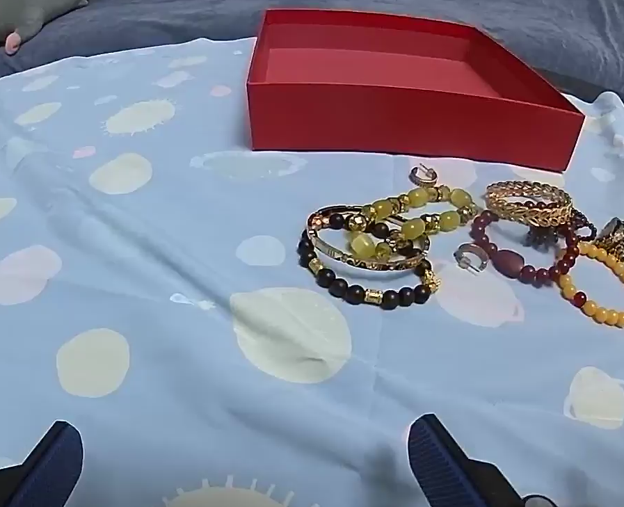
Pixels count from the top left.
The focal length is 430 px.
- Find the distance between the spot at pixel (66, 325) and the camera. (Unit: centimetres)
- 17 cm, roughly.
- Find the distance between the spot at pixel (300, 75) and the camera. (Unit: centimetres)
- 38 cm, roughly.
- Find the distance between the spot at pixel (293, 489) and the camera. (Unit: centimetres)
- 13 cm, roughly.
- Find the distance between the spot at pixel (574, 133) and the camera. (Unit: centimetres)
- 26 cm, roughly.
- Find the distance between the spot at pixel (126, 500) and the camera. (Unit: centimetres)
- 12 cm, roughly.
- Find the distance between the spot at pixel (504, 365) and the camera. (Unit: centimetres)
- 17 cm, roughly.
